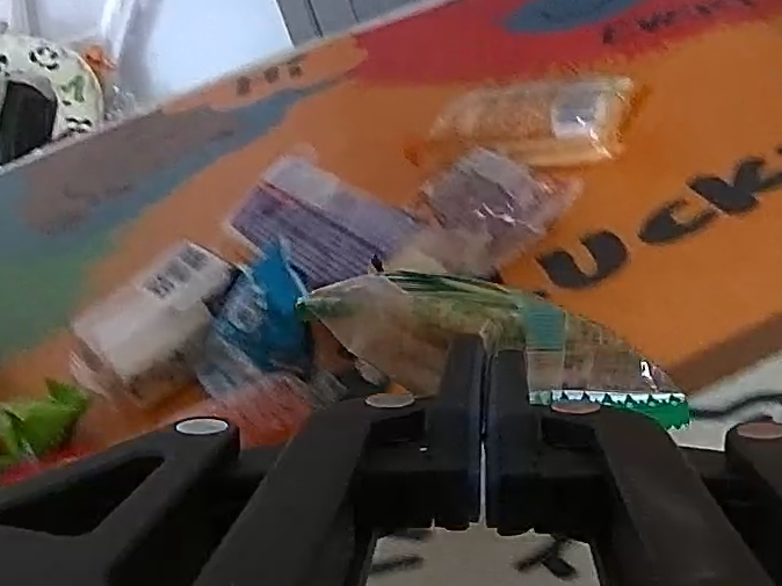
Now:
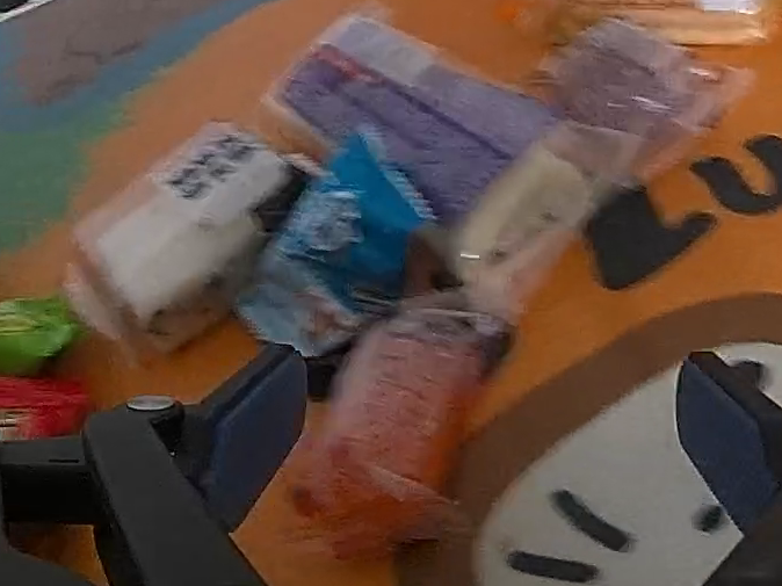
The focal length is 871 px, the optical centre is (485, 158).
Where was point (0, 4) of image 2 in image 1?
[0, 156]
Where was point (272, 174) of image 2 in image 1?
[220, 275]
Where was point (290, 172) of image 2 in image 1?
[233, 274]
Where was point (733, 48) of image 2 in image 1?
[583, 165]
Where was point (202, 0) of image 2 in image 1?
[179, 150]
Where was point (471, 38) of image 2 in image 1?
[388, 173]
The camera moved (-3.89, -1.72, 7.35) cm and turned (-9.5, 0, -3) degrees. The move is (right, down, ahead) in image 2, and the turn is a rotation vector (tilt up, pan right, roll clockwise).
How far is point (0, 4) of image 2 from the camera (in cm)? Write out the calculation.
In image 1: (0, 156)
Lens distortion: too large to triangulate
Estimated depth ≈ 154.2 cm
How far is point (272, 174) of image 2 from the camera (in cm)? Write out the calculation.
In image 1: (220, 275)
Lens distortion: too large to triangulate
Estimated depth ≈ 22.6 cm
